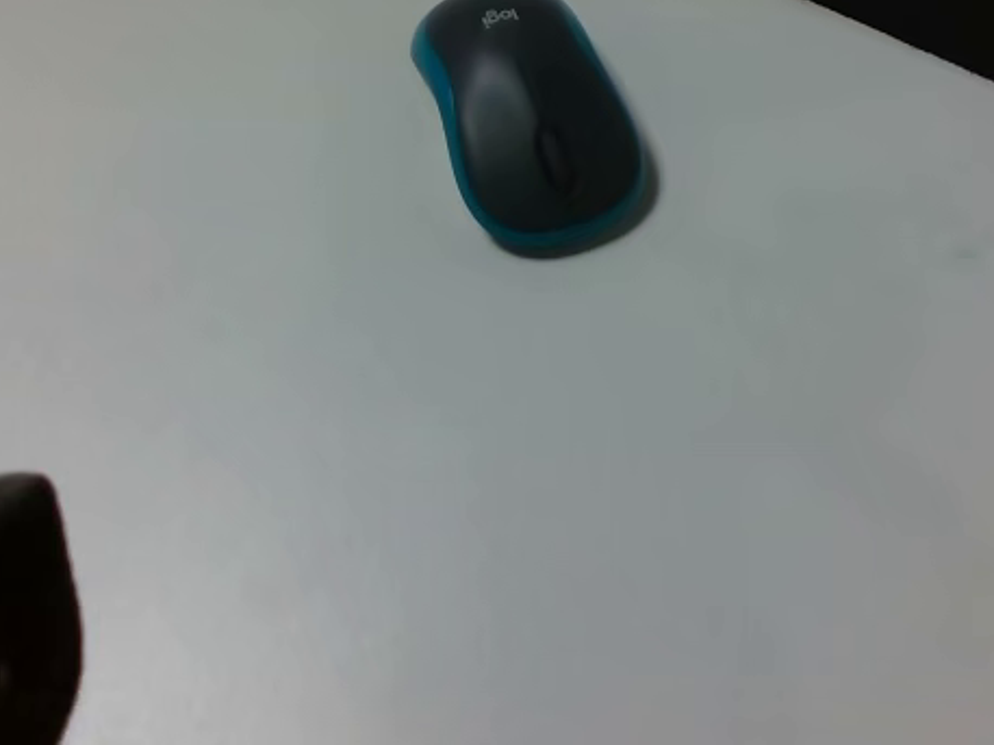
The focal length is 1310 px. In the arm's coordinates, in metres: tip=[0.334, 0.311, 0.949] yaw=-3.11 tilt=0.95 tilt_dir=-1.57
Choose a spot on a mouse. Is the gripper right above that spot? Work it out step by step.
Mouse: pixel (528, 118)
Going straight down, the gripper lands: below the image
Error right in the image ~ -0.006 m
Error up in the image ~ 0.193 m
Image right, in the arm's axes = (cos(yaw), sin(yaw)) = (cos(-3.11), sin(-3.11)) = (-1.000, -0.032)
Image up, in the arm's axes = (-sin(yaw), cos(yaw)) = (0.032, -1.000)
Move = error right * image right + error up * image up = -0.006 * (-1.000, -0.032) + 0.193 * (0.032, -1.000) = (0.012, -0.193) m
New position = tip + move = (0.334, 0.311) + (0.012, -0.193) = (0.346, 0.118) m
Length of the move = sqrt(0.012**2 + (-0.193)**2) = 0.193 m
Lined up (within 0.02 m)? 0.193 >= 0.02, so no
